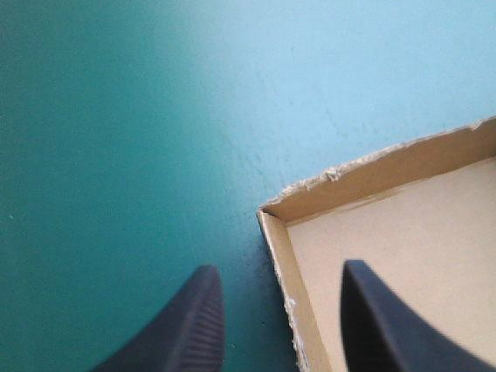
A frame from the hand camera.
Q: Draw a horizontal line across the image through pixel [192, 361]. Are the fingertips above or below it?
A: The fingertips appear above pixel [192, 361] in the image.
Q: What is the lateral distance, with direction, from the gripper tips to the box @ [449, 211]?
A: That's 14.7 cm right.
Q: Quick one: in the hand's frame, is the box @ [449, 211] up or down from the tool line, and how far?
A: The gripper should go 8.3 cm down.
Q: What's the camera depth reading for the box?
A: It's 36.7 cm away.
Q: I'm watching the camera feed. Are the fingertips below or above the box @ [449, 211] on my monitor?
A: The fingertips appear below the box @ [449, 211] in the picture.
